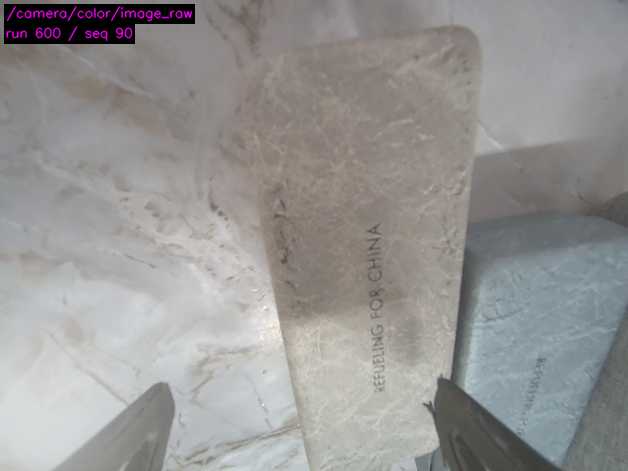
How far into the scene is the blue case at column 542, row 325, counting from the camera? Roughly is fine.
10 cm
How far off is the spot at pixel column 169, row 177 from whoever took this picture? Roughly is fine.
9 cm
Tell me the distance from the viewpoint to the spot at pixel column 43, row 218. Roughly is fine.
9 cm
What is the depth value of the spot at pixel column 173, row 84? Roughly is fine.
9 cm
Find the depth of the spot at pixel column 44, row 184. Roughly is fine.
9 cm
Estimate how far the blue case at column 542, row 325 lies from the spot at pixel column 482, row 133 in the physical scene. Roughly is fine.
7 cm
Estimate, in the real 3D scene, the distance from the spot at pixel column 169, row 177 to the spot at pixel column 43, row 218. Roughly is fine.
5 cm
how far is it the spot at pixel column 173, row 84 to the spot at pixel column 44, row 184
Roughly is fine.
6 cm
